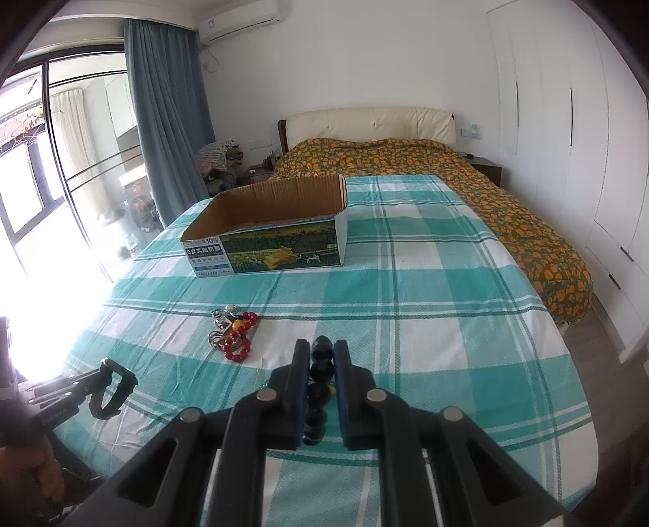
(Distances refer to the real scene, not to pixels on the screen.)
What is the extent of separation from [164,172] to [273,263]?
1.762 metres

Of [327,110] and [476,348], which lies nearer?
[476,348]

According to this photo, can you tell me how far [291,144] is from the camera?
2.194 meters

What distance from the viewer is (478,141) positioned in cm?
197.2

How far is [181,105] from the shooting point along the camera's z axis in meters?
1.662

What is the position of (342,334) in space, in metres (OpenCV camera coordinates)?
(0.027, 0.064, 0.289)

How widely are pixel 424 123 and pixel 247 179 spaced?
1871 mm

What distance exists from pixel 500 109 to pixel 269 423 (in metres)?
3.131

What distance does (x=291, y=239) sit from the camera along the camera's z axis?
0.366 m

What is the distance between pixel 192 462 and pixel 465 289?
1.167ft

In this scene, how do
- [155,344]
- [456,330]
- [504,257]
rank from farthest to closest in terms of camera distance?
[504,257], [155,344], [456,330]

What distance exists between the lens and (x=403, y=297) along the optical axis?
319 mm

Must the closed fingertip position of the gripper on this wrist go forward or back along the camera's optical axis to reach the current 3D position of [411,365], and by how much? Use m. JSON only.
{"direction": "forward", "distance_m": 0.110}

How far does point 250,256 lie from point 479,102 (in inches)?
112.12

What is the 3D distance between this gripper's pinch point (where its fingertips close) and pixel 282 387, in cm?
5.1

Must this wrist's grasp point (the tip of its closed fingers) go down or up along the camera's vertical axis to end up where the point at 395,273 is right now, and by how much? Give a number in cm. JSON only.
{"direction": "up", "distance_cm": 4.6}

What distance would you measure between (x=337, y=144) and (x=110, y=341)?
7.182 feet

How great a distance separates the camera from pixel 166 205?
1640 millimetres

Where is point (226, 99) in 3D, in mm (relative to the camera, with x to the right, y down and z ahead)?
(-1000, -1950, 2015)

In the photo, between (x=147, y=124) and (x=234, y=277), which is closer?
(x=234, y=277)

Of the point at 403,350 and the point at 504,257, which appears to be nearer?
the point at 403,350

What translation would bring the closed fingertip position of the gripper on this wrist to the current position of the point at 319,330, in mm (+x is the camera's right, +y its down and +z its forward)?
(-1, 24, 170)

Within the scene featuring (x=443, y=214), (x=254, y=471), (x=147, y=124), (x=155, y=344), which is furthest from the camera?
(x=147, y=124)

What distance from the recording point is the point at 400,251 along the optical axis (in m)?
0.400

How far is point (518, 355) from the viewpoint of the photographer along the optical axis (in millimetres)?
210

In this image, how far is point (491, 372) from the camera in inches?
8.14

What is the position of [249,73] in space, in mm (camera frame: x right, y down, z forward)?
(-727, -2123, 1825)
